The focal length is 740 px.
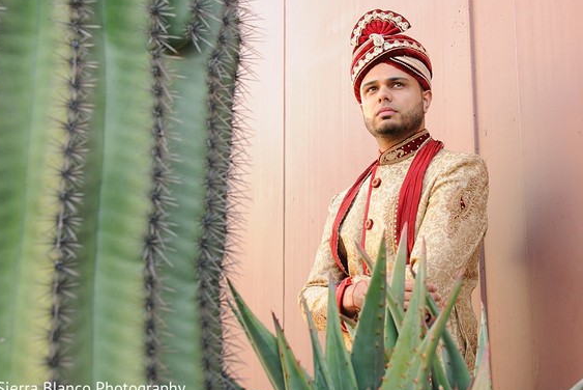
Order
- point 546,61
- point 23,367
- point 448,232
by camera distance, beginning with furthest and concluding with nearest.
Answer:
1. point 546,61
2. point 448,232
3. point 23,367

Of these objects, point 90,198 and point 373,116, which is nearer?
point 90,198

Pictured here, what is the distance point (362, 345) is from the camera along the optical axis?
1.02 meters

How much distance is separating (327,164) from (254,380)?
1.09 meters

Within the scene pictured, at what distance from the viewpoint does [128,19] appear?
3.51 ft

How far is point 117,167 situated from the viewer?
3.32 feet

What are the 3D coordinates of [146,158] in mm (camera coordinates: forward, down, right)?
(1025, -51, -201)

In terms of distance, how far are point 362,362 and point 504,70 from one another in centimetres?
134

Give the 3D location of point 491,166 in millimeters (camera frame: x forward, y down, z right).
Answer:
(2127, -82, 578)

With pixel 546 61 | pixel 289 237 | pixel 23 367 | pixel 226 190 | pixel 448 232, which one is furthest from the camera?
pixel 289 237

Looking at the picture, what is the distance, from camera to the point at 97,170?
3.30 ft

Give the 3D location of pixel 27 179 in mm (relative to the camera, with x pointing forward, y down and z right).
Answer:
(979, -20, -350)

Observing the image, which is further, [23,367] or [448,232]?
[448,232]

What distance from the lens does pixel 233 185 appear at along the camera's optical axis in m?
1.18

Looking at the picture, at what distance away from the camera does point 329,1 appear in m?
3.04

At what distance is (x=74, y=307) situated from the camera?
96cm

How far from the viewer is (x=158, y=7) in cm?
109

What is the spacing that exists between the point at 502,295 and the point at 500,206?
0.25 meters

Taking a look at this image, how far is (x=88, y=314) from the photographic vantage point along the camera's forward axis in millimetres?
979

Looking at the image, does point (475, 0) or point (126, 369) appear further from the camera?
point (475, 0)

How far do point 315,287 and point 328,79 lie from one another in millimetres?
1421

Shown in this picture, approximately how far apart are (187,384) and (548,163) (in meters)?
1.26

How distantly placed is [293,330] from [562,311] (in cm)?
135
